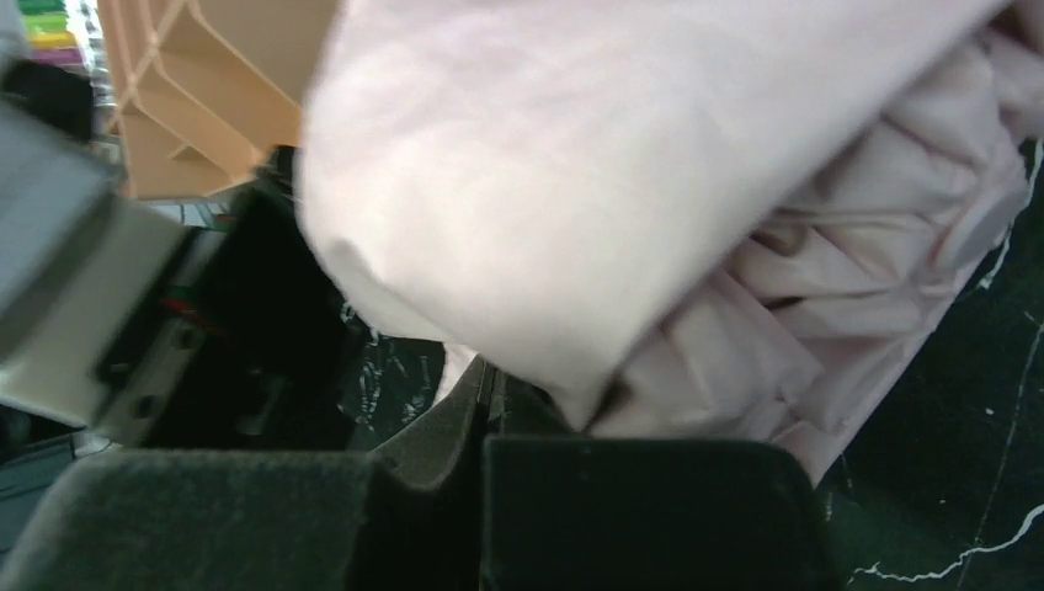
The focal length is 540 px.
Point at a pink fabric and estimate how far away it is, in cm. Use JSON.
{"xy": [669, 197], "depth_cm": 7.9}
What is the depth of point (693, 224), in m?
0.079
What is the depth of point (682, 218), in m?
0.079
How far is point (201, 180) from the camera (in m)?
0.415
